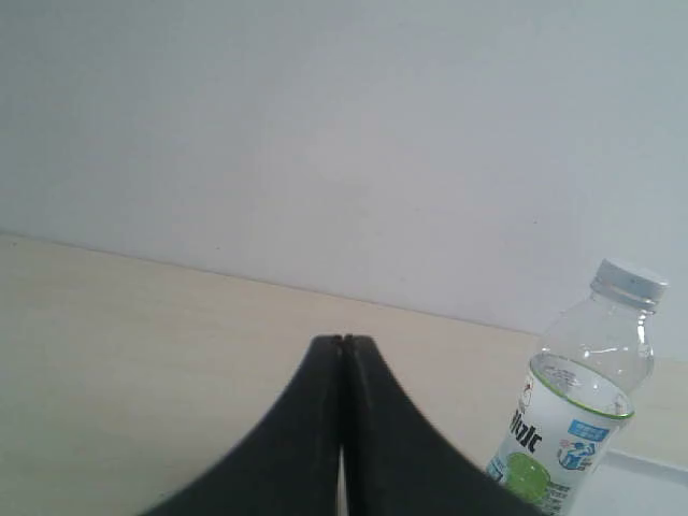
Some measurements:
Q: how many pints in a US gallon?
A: 8 pints
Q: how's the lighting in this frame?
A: A bit dim but even
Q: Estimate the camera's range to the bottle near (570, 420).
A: 34.1 cm
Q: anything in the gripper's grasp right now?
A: No, the dark fingers look closed together with nothing held between them.
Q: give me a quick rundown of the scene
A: A clear plastic bottle with a white and green label and a pale cap stands at the right side of the view. The rest is mostly a bare, light tan surface with a plain grey wall behind it. Dark gripper fingers come up from the bottom centre.
